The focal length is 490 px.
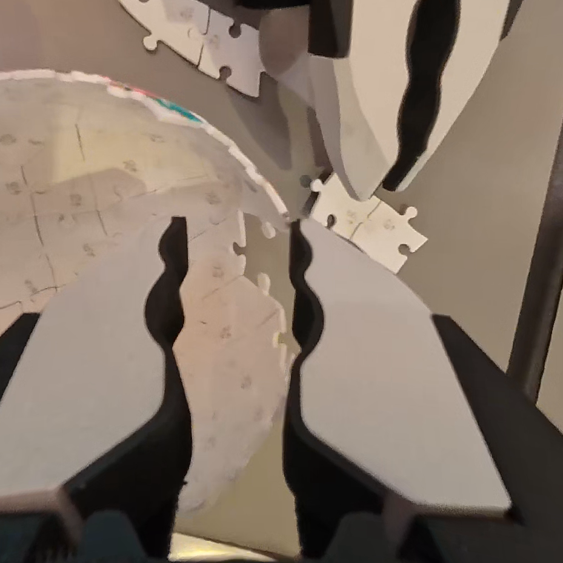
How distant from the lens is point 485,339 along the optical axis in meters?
0.262

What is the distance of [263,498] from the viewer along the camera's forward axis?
233 millimetres

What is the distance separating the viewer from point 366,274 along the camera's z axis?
0.346 feet

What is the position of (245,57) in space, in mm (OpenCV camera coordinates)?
(-17, -98, 209)

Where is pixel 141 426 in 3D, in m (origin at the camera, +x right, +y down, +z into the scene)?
(-0.021, 0.021, 0.070)

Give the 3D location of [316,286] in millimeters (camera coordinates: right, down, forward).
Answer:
(6, 1, 101)

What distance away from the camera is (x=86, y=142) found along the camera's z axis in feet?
0.431

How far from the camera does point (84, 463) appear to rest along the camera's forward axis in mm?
64

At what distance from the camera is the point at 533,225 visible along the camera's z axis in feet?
0.868

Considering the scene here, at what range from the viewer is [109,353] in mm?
81

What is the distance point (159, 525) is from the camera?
0.677 ft

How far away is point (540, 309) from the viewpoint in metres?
0.271
